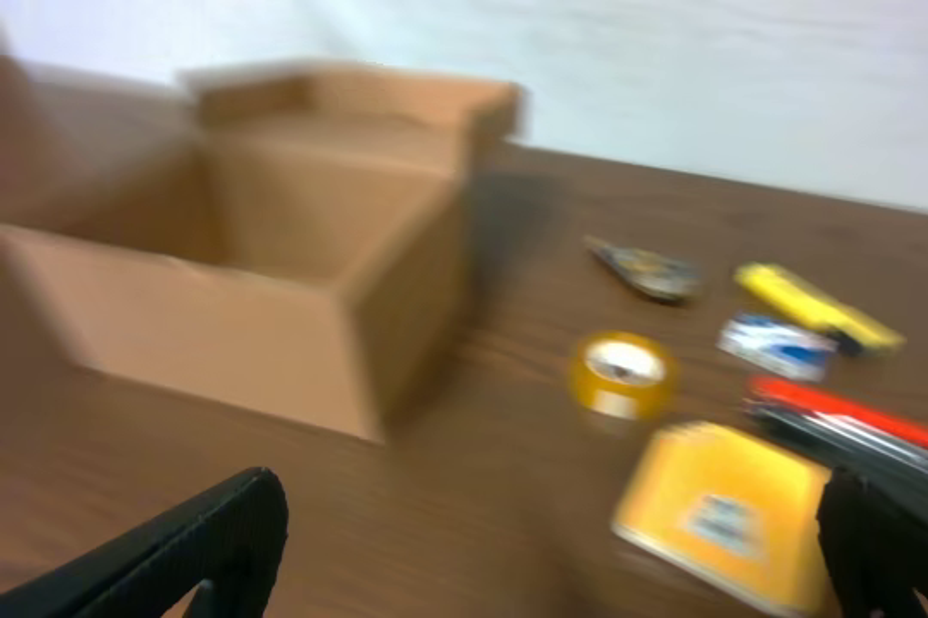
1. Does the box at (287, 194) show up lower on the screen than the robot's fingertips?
No.
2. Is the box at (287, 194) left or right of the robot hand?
Left.
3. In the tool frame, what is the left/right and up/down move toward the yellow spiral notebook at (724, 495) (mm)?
Right by 85 mm, then down by 122 mm.
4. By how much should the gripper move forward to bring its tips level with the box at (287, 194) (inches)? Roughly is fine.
12 in.
